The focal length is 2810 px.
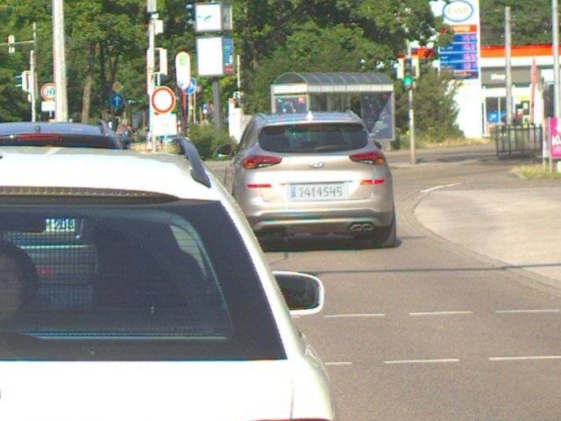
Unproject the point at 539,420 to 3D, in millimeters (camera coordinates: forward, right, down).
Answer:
(14704, 1339, 1080)

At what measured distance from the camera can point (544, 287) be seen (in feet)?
83.9

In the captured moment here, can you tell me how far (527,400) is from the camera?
1564 centimetres

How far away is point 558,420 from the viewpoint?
1469cm

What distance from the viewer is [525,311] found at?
22.4 meters

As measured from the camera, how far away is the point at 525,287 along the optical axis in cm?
2558

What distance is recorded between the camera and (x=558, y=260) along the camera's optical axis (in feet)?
94.8

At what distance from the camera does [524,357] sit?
1870 centimetres

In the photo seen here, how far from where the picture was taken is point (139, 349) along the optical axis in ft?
22.5

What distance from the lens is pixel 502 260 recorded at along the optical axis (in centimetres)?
2977
